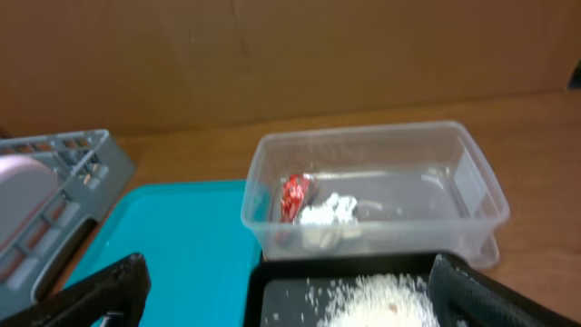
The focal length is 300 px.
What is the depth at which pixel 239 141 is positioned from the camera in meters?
0.685

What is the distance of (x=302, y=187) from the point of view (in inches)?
19.41

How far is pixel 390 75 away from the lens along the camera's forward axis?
0.622m

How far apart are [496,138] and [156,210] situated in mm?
653

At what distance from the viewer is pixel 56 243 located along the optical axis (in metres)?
0.484

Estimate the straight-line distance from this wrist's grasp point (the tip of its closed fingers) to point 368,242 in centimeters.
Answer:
29.0

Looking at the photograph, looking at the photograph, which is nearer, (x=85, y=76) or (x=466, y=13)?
(x=466, y=13)

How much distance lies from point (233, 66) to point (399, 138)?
1.233 feet

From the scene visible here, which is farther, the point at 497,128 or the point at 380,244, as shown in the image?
the point at 497,128

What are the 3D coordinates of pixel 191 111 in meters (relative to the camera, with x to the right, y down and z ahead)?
(-0.236, -0.124, 0.718)

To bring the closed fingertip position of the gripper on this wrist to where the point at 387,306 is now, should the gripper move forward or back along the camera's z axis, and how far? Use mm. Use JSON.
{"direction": "forward", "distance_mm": 266}

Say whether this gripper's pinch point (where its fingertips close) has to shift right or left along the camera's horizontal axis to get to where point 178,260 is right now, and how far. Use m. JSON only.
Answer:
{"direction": "left", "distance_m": 0.175}

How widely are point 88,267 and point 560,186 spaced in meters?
0.757

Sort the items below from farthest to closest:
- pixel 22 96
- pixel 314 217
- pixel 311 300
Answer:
pixel 22 96
pixel 314 217
pixel 311 300

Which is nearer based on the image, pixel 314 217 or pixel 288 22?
pixel 314 217

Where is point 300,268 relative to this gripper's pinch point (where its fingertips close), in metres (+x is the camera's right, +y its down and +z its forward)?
(0.016, 0.109, 0.303)

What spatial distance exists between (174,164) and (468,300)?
26.02 inches

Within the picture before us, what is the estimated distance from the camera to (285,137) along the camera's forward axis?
19.12 inches

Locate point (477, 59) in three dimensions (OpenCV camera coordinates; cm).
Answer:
(38.0, -20.6, 58.6)

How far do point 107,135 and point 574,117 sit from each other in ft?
2.993

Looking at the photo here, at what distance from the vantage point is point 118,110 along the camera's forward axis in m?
0.732

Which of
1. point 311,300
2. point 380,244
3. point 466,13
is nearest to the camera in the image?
point 380,244

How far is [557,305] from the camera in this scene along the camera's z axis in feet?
1.089

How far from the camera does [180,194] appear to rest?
57.9 centimetres

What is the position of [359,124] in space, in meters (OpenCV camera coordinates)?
(0.156, -0.082, 0.649)

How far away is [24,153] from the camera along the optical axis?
0.684 meters

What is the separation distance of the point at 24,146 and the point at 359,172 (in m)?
0.753
